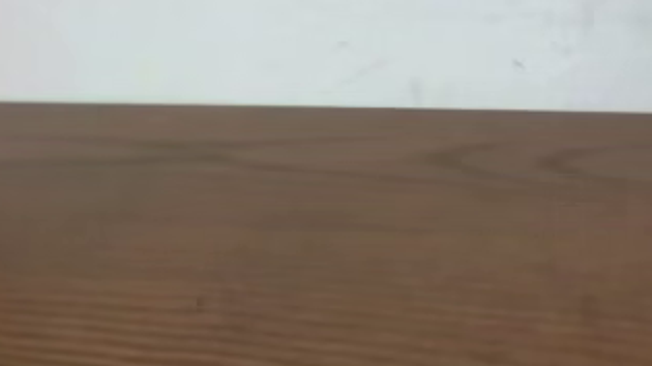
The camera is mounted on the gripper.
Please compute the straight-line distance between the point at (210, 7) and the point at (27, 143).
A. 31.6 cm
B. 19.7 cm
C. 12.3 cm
B. 19.7 cm
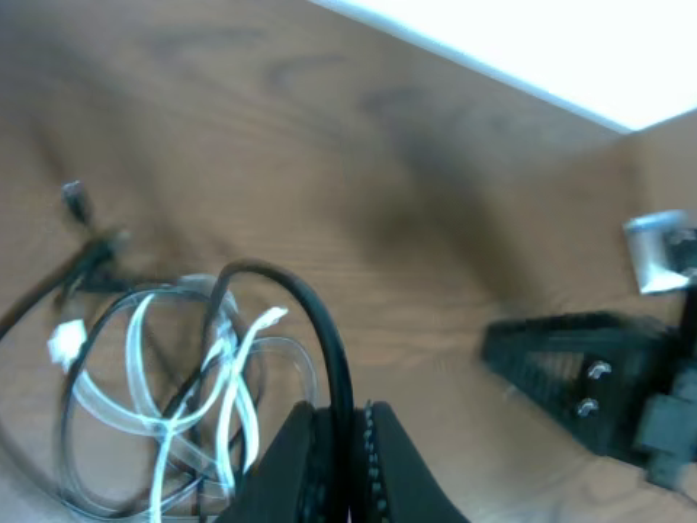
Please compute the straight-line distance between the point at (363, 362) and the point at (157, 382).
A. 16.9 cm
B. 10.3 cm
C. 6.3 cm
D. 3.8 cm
A. 16.9 cm
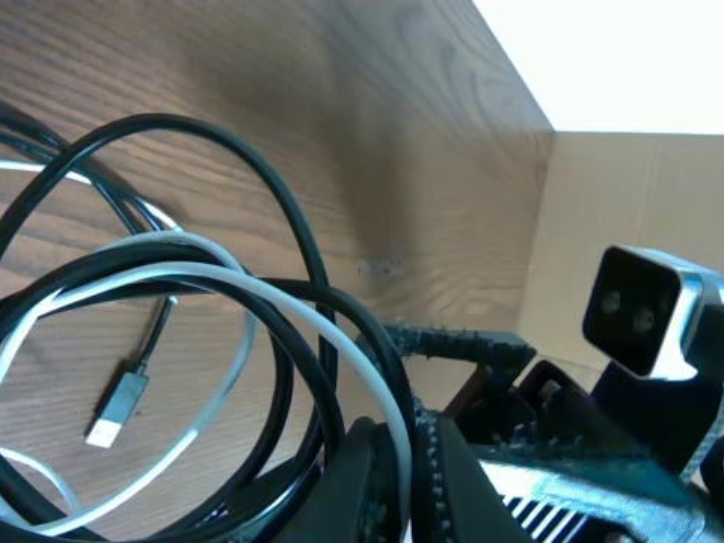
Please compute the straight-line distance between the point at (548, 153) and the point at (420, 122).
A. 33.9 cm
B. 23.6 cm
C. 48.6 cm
C. 48.6 cm
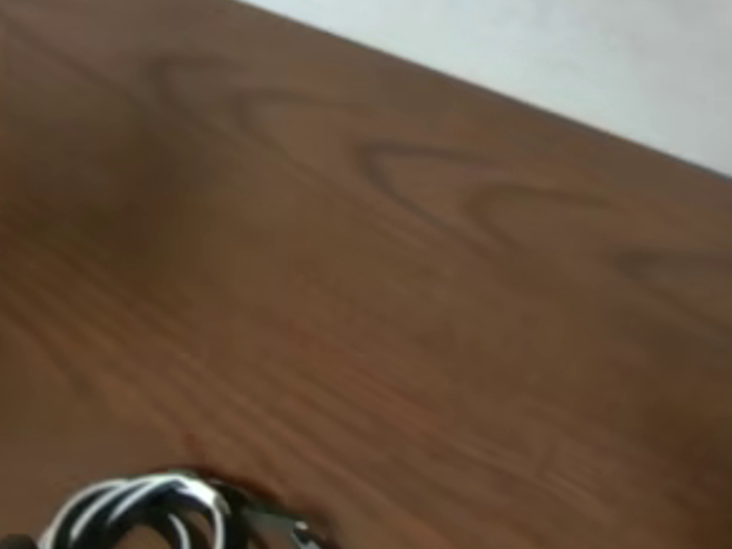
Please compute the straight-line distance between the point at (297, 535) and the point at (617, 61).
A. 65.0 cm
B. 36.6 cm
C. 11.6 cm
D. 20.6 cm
B. 36.6 cm
